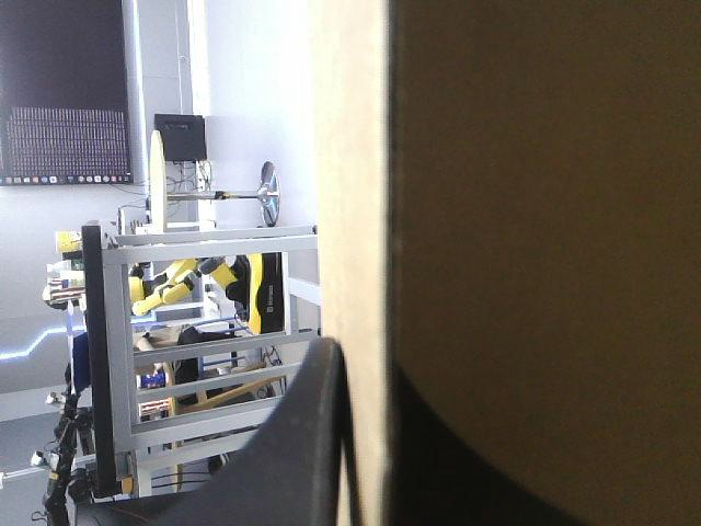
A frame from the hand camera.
Of the surface at [29, 261] and the surface at [387, 437], the camera is farther from the surface at [29, 261].
From the look of it, the surface at [66, 19] is 407 cm from the camera.
The distance from the camera to the surface at [401, 448] comes out to 7 cm.
The range from the camera to the surface at [91, 128] is 420 cm.
distance from the surface at [125, 34] to the surface at [387, 437] is roughly 480 cm
The z-distance from the camera to the surface at [27, 169] is 403 cm.
Looking through the camera, the surface at [125, 34] is about 426 cm away.
The actual distance between the surface at [27, 169] and the surface at [66, 19] is close to 115 cm.
